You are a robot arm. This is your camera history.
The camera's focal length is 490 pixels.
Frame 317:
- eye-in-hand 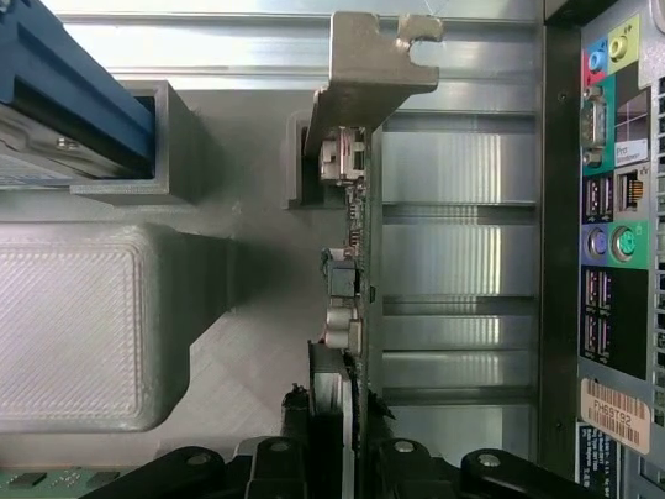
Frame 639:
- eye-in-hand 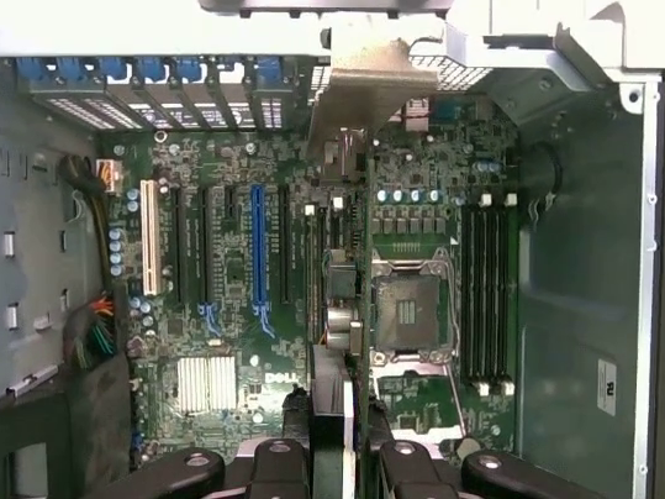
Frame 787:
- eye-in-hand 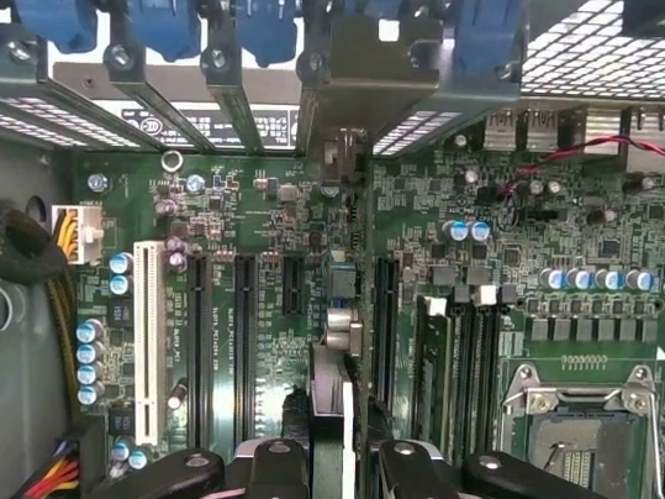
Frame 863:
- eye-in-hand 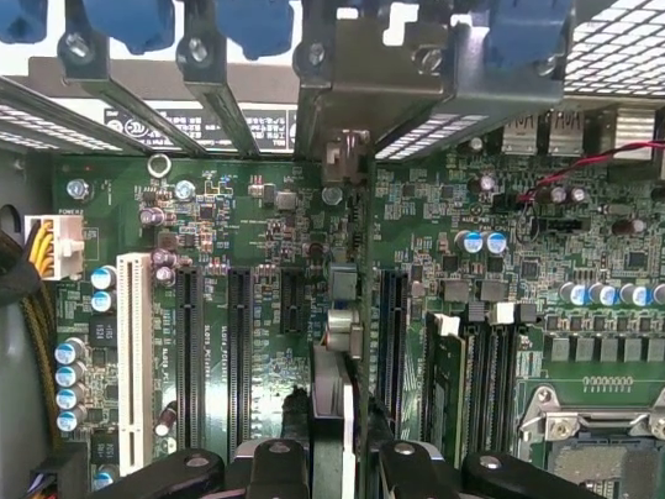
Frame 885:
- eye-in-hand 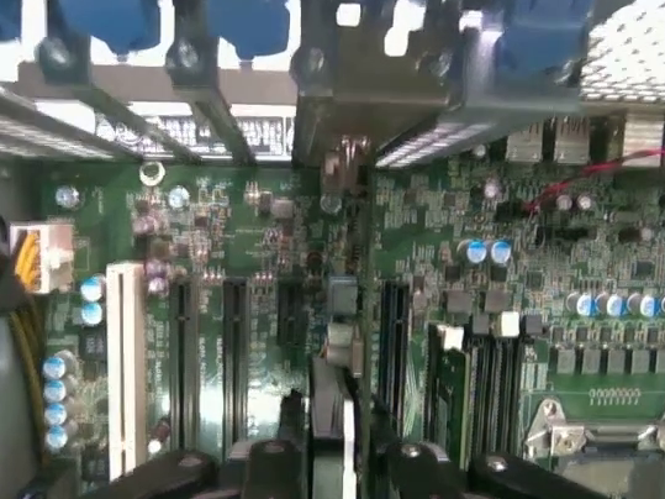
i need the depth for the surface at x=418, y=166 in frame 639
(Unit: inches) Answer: 15.2
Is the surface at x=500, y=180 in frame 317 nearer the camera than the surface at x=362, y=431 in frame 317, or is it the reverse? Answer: surface at x=362, y=431 in frame 317
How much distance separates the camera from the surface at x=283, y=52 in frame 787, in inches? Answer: 3.8
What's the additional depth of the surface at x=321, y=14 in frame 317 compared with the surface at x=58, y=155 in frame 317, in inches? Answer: 3.4
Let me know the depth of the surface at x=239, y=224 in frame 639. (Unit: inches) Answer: 14.7
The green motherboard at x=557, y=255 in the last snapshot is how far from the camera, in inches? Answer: 7.8
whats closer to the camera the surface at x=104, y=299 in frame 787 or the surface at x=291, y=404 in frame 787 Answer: surface at x=291, y=404 in frame 787
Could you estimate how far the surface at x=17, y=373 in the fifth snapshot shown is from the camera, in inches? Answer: 6.8
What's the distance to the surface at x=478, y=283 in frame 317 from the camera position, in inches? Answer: 8.4
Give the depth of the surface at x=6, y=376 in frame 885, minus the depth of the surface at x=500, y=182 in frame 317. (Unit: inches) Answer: -1.9
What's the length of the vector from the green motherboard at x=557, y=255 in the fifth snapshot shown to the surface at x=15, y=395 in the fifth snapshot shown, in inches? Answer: 8.5
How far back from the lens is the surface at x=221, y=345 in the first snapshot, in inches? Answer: 7.9
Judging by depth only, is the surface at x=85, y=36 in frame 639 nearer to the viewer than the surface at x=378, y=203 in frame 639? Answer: yes
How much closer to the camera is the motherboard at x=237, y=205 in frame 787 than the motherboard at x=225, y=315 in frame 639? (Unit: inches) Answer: 6.5
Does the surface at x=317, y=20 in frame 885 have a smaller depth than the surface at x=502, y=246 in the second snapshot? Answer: yes
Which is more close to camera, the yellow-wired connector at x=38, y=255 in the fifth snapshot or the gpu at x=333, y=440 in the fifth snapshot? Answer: gpu
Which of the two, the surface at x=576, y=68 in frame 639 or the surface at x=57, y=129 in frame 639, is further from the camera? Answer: surface at x=57, y=129 in frame 639
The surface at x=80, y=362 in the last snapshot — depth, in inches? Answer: 7.1
